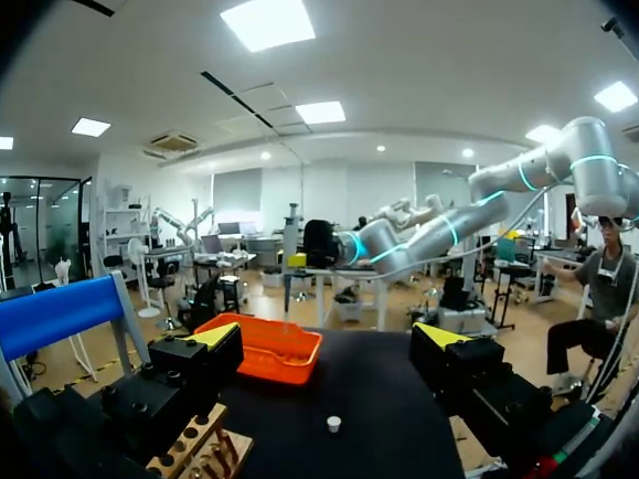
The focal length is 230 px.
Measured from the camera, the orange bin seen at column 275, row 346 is 0.57 metres away.
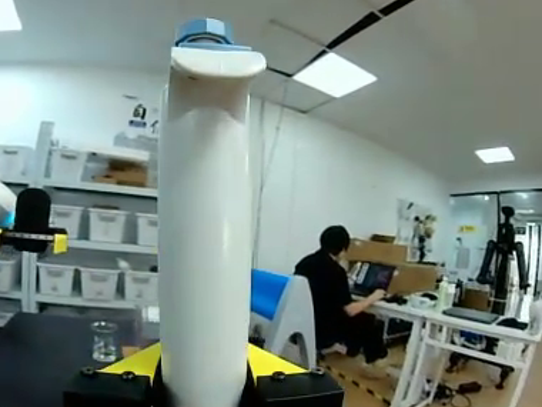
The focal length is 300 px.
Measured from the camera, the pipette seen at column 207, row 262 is 0.07 metres away.
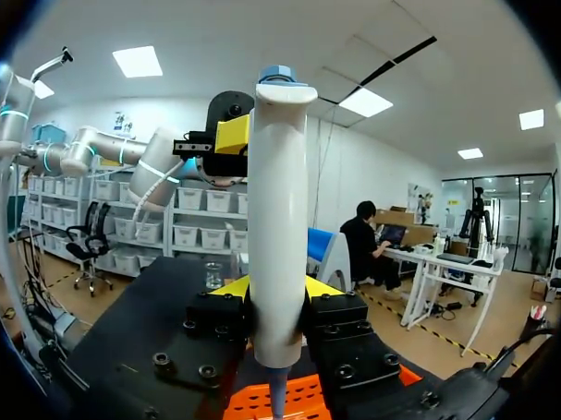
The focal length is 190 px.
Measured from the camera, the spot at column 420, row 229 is 2.75 metres away.
